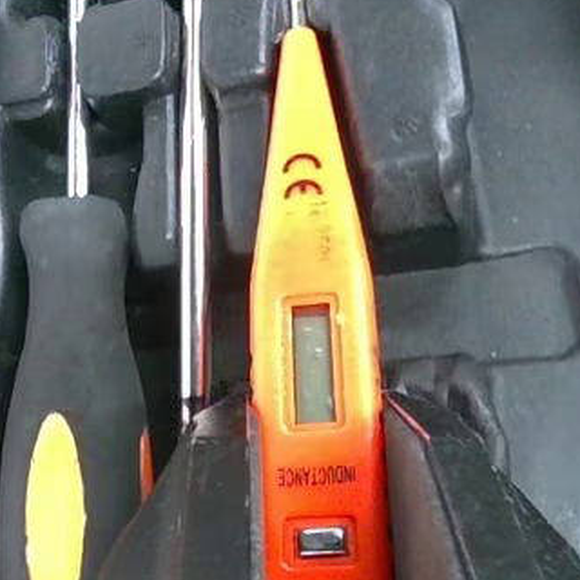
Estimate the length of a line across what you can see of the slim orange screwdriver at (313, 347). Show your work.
Physical span ≈ 1.6 cm
Endpoints: (252, 350), (377, 344)
Apparent span = √((377 - 252)² + (350 - 344)²) = 125 px
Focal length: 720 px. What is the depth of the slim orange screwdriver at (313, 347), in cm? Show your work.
Distance from the camera = focal length × physical span / apparent span = 720 × 1.6 / 125 = 9.2 cm
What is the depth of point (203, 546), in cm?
6.6
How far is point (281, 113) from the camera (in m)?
0.106
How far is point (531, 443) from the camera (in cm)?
11.0
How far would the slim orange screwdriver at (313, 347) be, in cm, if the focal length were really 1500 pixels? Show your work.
Distance from the camera = focal length × physical span / apparent span = 1500 × 1.6 / 125 = 19.2 cm
